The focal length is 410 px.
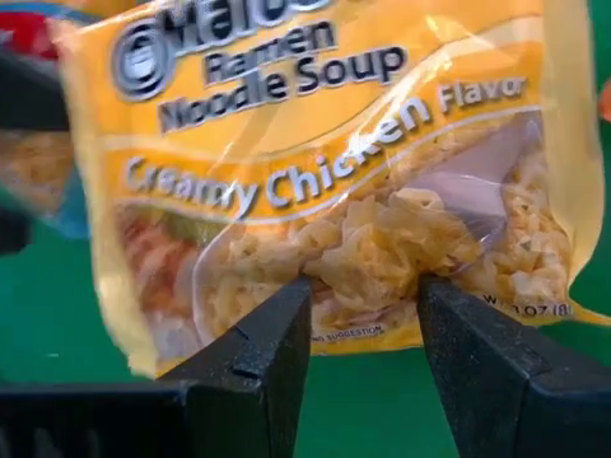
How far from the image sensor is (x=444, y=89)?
0.096m

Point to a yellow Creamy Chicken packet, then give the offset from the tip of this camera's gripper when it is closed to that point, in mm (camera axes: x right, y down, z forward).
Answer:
(351, 191), offset (-7, -28, -5)

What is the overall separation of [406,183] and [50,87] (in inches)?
4.58

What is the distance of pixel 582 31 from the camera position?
3.79 inches

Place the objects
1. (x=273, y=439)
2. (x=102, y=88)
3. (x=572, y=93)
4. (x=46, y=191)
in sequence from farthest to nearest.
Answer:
(x=46, y=191), (x=102, y=88), (x=572, y=93), (x=273, y=439)

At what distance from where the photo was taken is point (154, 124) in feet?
0.391

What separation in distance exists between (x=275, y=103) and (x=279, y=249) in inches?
1.49

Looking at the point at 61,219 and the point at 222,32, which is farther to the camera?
the point at 61,219

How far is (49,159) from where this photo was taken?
0.496 feet

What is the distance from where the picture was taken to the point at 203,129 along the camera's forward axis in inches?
4.52

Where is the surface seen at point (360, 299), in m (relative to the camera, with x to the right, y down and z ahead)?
(0.015, 0.019, 0.109)

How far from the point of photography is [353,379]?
0.473ft

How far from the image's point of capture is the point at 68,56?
0.127 metres

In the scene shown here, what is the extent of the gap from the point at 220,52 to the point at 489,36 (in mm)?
68

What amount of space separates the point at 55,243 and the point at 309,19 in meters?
0.167

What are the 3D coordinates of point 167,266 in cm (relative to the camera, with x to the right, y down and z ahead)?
(-4.0, 1.1, 12.4)

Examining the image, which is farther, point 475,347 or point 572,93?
point 572,93

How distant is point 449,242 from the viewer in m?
0.100
